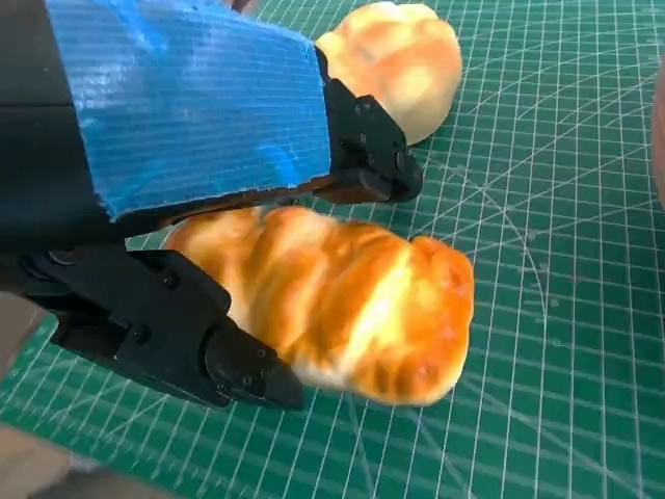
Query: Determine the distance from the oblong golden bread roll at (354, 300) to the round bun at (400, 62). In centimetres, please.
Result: 11.3 cm
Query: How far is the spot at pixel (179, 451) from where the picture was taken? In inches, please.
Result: I'd estimate 5.8 in.
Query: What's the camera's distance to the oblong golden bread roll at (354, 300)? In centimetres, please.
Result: It's roughly 12.1 cm from the lens.
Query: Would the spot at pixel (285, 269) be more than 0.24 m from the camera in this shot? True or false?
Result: False
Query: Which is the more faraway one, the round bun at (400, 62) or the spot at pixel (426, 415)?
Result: The round bun at (400, 62) is further.
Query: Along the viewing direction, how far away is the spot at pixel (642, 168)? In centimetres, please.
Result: Roughly 17.7 cm.
